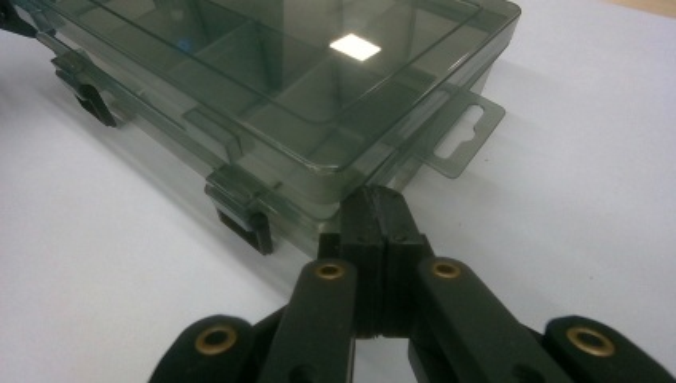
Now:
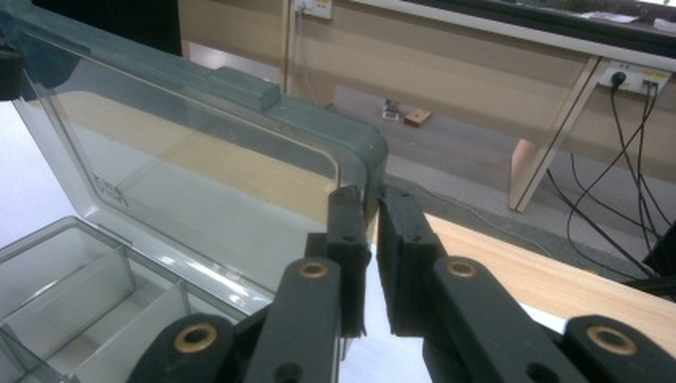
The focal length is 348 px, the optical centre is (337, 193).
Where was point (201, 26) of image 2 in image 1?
out of view
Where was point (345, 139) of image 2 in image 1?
out of view
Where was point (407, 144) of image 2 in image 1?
out of view
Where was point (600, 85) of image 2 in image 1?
out of view
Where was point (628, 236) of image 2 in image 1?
out of view
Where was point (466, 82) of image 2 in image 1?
out of view
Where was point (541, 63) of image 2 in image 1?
out of view
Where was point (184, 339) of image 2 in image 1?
on the gripper
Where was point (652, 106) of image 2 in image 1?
out of view
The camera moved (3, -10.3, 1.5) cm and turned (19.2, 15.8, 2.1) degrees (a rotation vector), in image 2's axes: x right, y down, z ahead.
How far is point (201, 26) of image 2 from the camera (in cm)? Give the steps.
Match in image 1: out of view, so can't triangulate
Estimated depth ≈ 176.5 cm
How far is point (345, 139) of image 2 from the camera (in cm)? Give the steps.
Match in image 1: out of view, so can't triangulate
Estimated depth ≈ 9.9 cm
